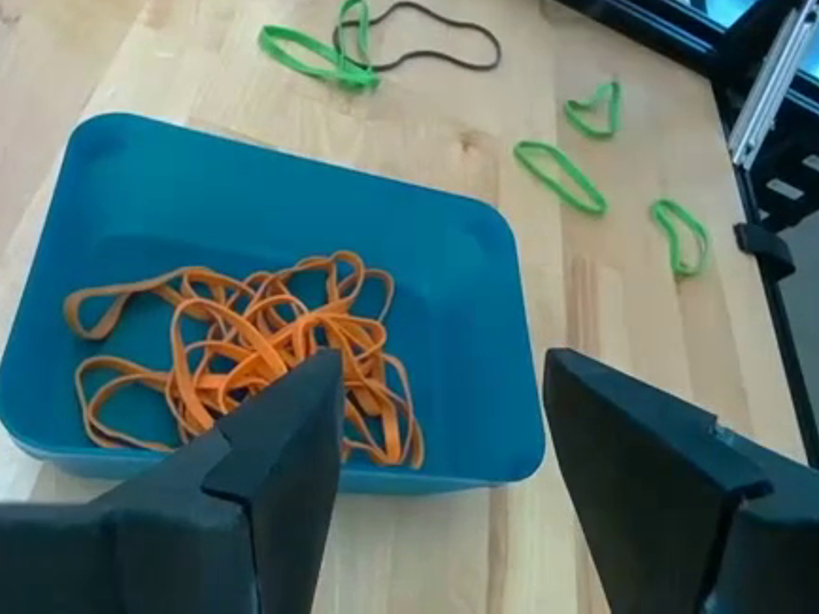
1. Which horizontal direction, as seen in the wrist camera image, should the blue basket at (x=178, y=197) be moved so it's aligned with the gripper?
Right
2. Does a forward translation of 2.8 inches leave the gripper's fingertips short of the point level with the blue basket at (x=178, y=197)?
Yes
